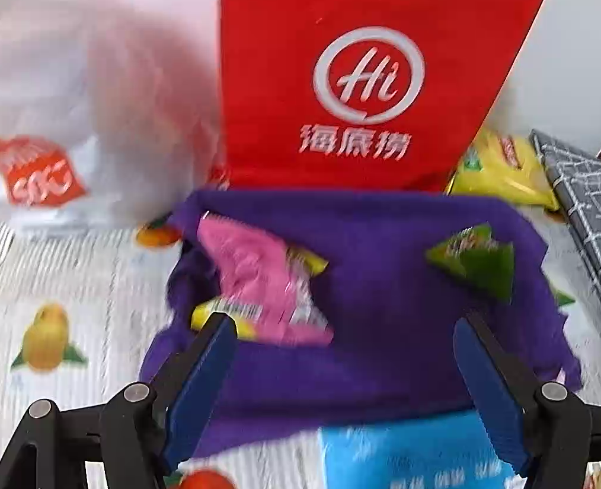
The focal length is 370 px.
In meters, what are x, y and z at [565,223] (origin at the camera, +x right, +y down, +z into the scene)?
(0.349, -0.024, 0.389)

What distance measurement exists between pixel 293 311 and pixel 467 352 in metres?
0.17

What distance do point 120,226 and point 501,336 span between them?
0.37 metres

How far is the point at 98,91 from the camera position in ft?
0.67

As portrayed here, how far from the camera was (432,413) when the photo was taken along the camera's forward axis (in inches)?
8.63

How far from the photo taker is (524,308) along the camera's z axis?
295 mm

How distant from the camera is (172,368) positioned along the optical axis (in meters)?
0.09

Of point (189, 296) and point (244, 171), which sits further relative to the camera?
point (244, 171)

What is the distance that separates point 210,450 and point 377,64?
29.7cm

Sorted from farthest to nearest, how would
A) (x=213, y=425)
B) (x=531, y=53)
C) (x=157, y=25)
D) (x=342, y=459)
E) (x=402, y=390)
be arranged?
1. (x=531, y=53)
2. (x=157, y=25)
3. (x=402, y=390)
4. (x=213, y=425)
5. (x=342, y=459)

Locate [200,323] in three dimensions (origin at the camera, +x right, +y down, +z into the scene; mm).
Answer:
(-70, 54, 242)

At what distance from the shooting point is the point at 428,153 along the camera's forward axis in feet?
1.01

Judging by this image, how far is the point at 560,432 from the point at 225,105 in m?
0.28

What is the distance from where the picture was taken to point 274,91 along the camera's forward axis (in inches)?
10.09

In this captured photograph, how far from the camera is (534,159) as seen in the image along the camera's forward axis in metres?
0.40

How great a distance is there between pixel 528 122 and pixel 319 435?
1.671ft

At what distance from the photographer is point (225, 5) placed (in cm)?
19.5

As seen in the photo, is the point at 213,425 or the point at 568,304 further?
the point at 568,304

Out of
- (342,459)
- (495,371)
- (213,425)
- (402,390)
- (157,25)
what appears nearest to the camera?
(495,371)

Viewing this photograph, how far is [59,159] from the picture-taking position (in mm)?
231

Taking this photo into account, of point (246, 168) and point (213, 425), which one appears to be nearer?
point (213, 425)

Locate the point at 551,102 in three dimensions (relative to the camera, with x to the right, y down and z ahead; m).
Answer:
(0.369, -0.210, 0.417)

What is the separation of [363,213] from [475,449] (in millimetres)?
235
